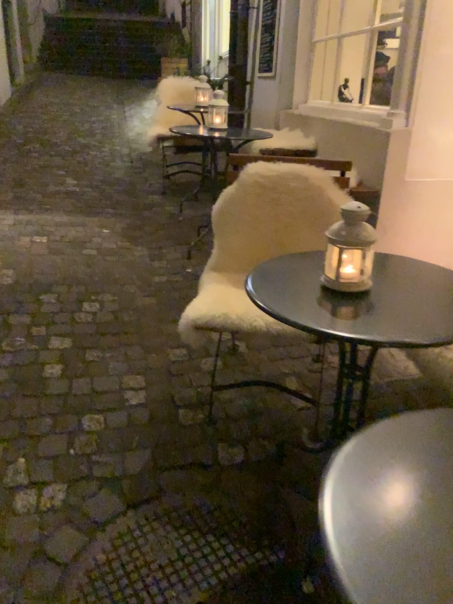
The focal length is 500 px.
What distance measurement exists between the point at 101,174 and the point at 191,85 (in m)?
1.21

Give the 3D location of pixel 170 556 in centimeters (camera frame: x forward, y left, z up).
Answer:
(141, 16, -73)

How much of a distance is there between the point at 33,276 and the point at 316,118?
211 cm

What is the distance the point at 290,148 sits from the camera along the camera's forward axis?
2.95 m

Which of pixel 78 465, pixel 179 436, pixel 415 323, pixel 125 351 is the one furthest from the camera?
pixel 125 351

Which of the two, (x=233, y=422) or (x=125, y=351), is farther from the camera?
(x=125, y=351)

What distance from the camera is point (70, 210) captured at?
148 inches

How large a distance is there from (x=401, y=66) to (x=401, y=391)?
1.59 metres

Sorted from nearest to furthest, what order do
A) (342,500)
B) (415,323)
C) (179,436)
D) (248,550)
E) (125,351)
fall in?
(342,500) < (415,323) < (248,550) < (179,436) < (125,351)

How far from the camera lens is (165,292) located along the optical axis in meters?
2.73

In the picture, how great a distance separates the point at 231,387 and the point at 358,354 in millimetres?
546

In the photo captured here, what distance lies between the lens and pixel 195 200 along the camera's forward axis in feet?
13.4

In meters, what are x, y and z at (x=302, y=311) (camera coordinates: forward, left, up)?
(1.10, -0.17, -0.04)

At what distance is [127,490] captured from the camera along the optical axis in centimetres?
160

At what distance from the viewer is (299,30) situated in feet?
12.9

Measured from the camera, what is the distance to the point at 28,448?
1.70m

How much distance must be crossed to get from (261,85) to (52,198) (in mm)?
2066

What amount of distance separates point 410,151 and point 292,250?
114 centimetres

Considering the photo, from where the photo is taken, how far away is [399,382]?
1.92m

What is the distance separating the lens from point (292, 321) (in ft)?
3.50

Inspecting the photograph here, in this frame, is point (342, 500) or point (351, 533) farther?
point (342, 500)

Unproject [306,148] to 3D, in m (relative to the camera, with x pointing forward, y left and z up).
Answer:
(3.01, -0.49, 0.88)

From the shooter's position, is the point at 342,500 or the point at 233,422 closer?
the point at 342,500
